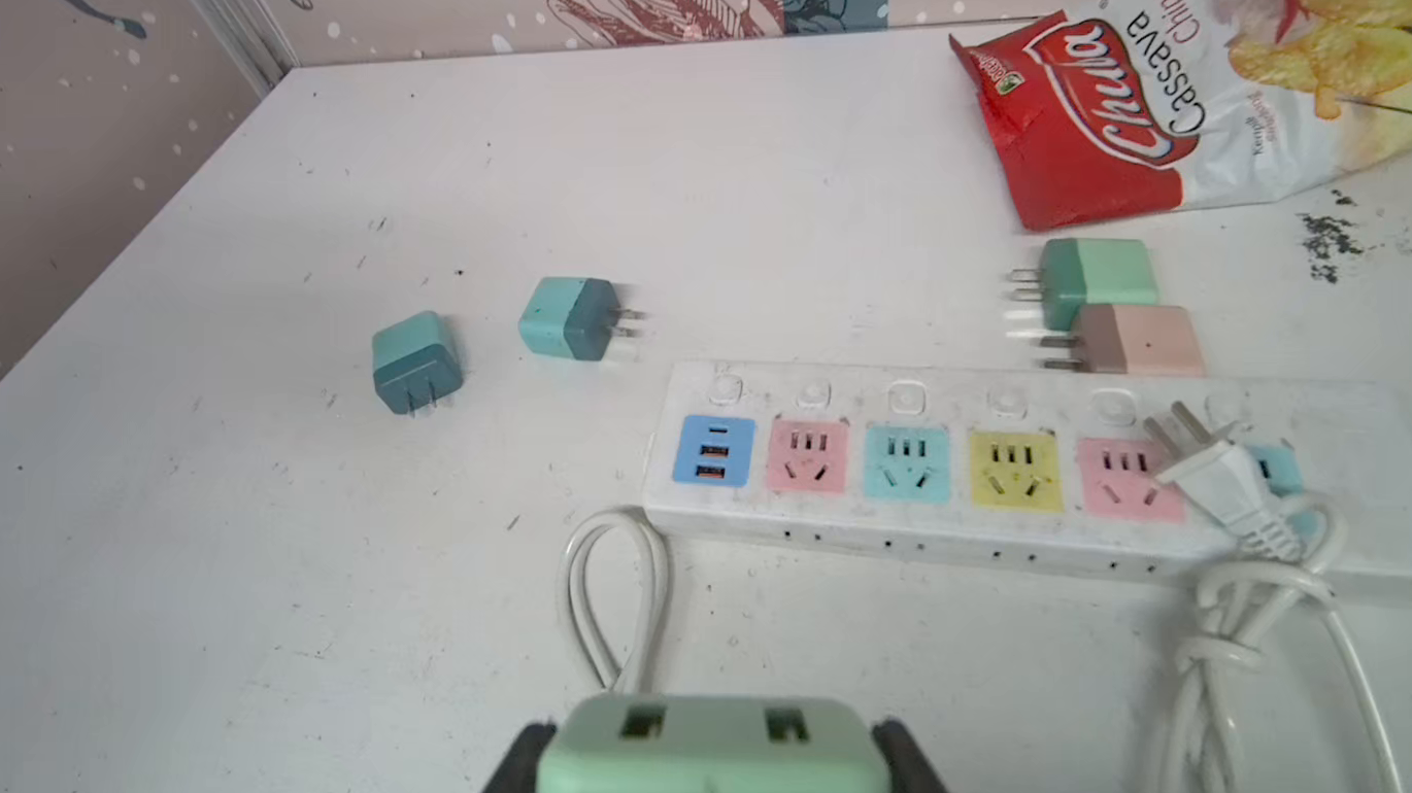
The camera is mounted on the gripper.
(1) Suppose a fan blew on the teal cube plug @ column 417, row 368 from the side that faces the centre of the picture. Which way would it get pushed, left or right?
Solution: Left.
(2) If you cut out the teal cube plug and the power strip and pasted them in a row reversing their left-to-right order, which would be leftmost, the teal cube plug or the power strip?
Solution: The power strip.
